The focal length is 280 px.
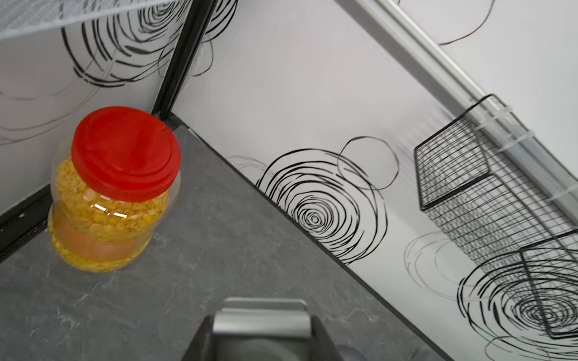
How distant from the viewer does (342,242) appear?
0.723 metres

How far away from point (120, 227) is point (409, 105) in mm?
483

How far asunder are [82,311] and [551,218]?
2.353 feet

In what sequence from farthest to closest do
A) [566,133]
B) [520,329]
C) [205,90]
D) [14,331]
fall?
[520,329], [205,90], [566,133], [14,331]

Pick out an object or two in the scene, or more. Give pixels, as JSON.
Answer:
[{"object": "red-lidded jar", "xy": [112, 206]}]

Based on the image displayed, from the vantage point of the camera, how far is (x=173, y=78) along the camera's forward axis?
554mm

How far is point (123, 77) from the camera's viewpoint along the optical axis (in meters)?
0.430

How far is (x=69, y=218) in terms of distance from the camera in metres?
0.293

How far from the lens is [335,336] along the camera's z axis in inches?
23.19

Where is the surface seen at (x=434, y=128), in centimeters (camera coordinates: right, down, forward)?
(25.1, -8.7, 51.8)

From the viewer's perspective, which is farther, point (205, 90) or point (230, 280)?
point (205, 90)

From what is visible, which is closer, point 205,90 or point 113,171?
point 113,171

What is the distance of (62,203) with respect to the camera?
0.951 ft

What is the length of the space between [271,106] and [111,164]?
1.225ft

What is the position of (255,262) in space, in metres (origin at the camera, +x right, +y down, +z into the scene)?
(-0.068, 0.150, 0.557)

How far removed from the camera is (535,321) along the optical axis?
0.681 m

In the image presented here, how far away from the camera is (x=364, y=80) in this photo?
1.664 feet

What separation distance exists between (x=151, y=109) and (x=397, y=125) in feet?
1.698
